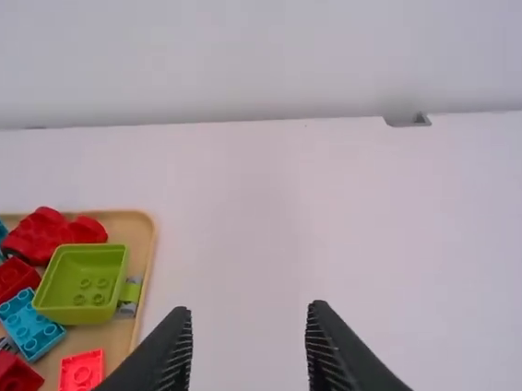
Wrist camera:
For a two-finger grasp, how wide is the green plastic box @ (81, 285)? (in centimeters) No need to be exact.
approx. 7 centimeters

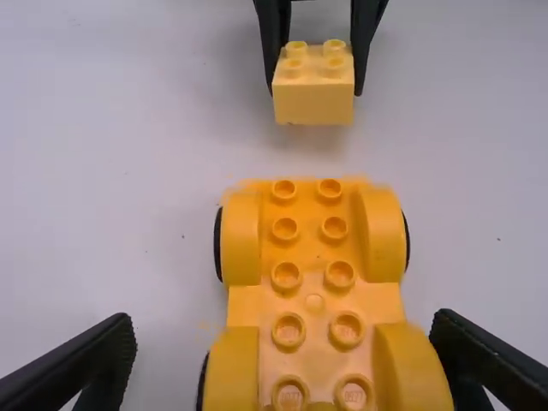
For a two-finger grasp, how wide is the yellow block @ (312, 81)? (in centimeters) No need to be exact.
approx. 3 centimeters

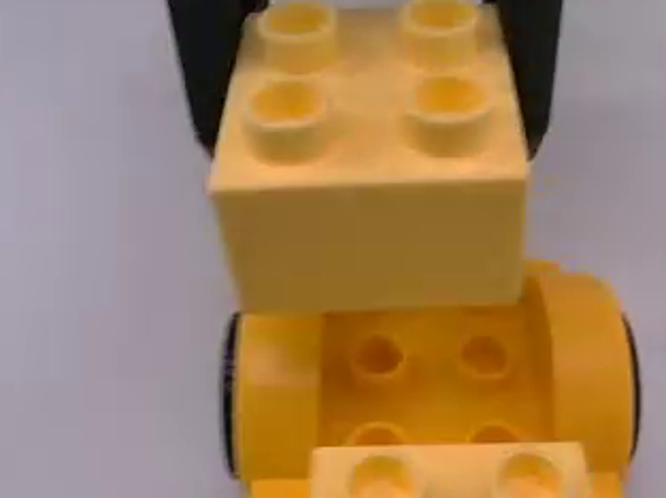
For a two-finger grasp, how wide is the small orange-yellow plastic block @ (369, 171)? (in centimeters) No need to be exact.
approx. 3 centimeters

